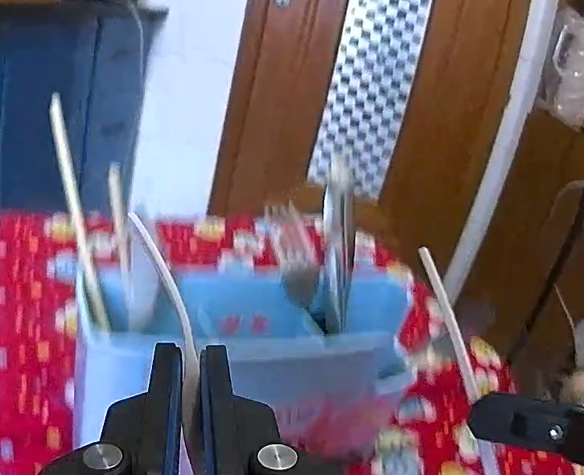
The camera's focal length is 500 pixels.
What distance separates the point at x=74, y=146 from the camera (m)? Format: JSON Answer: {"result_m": 1.192}
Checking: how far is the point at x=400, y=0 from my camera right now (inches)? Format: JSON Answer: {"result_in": 55.0}
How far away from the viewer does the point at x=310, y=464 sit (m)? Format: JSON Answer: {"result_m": 0.082}
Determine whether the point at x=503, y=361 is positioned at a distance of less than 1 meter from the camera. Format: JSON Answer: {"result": true}
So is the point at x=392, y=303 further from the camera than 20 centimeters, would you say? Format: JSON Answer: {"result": true}
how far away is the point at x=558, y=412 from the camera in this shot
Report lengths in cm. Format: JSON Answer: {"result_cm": 16.2}
